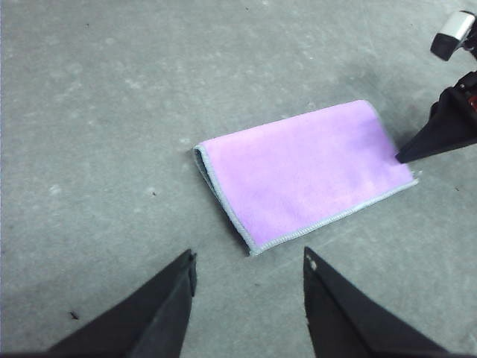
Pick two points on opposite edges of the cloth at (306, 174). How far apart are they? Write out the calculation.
Actual size ≈ 12.7 cm
Edges: (283, 120), (328, 223)
Apparent size = √((328 - 283)² + (223 - 120)²) = 112 px
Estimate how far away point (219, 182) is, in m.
0.32
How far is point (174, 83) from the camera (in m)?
0.39
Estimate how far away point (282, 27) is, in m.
0.51
